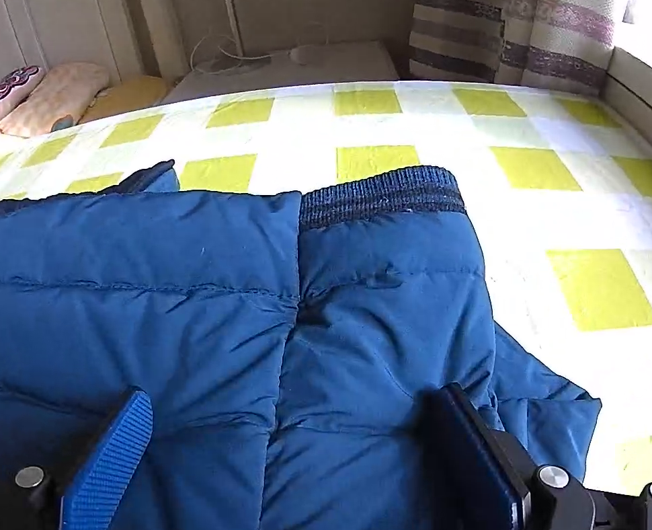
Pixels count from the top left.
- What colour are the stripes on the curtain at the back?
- The curtain has dark purplish stripes on a pale grey background.
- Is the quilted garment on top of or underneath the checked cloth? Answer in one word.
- On
- How distant is the blue padded jacket seen at [132, 325] from the yellow-and-white checked sheet seen at [562, 218]? A rough figure will do.
- about 238 millimeters
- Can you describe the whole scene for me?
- A blue padded garment with a dark ribbed edge lies on a yellow-green and white checked cloth, with two gripper fingers reaching in from the bottom of the view. Behind it are some cushions or pillows on the left, a flat grey surface with a white cable on it, and a striped curtain on the right. Bright light comes in from the right side.
